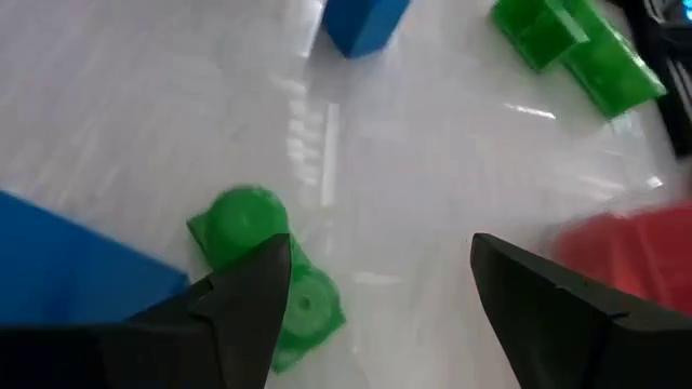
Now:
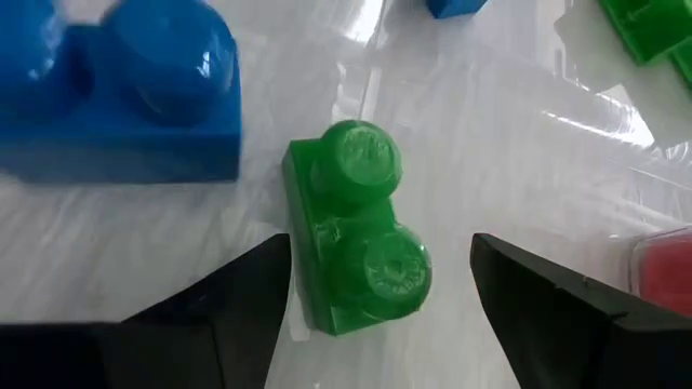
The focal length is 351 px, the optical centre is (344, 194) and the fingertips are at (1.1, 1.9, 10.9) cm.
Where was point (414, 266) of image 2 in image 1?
[324, 300]
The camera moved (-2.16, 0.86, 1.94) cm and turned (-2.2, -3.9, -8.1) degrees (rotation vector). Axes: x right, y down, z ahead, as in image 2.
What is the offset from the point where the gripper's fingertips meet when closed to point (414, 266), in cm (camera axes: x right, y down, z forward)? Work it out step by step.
Match in image 1: (324, 300)
Lens distortion: small
Without the rotation = (324, 300) rotated by (2.2, 3.9, 8.1) degrees = (334, 283)
Parallax in x = 334 - 414 = -80 px
Pixels from centre = 334 - 344 = -10 px
Depth = (focal length * move right - pixels from centre * move ahead) / parallax = (351 * (-2.16) - (-10) * 1.94) / (-80) = (-758.16 - (-19.4)) / (-80) = -738.76 / (-80) = 9.2 cm
Right of the camera = (x - centre x) * depth / focal length = (414 - 344) * 9.2 / 351 = 1.8 cm
Down from the camera = (y - centre y) * depth / focal length = (266 - 194) * 9.2 / 351 = 1.9 cm
Offset = (right, down, depth) - fingertips = (1.8, 1.9, 9.2) - (1.1, 1.9, 10.9) = (0.7, 0.0, -1.7) cm
Between the fingers? yes
